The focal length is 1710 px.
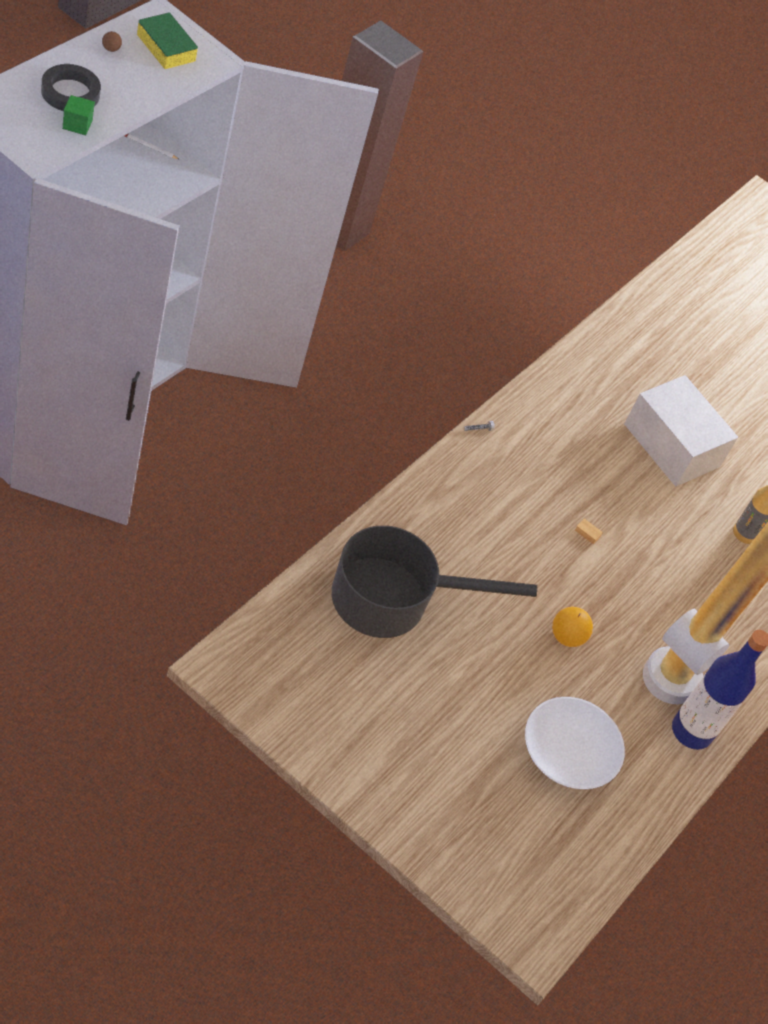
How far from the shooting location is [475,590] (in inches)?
113.57

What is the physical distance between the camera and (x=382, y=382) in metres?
4.351

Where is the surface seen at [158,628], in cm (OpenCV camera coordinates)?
(-49.7, 25.7, 378.0)

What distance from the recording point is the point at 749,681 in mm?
2754

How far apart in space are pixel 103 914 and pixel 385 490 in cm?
103.6

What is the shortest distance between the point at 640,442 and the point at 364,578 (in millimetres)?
669

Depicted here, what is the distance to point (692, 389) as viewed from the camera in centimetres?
327.7

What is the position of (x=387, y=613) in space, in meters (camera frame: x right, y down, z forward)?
(0.006, 0.168, 2.835)

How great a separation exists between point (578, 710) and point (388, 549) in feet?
1.403

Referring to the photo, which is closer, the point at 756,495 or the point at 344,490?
the point at 756,495

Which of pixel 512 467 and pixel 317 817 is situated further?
pixel 317 817

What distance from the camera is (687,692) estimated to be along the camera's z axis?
292.9cm

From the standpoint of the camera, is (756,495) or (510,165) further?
(510,165)

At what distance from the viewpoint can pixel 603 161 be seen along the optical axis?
5055mm

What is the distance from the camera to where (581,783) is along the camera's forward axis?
9.184ft

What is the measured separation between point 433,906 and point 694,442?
1050mm

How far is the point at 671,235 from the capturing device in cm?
492.7
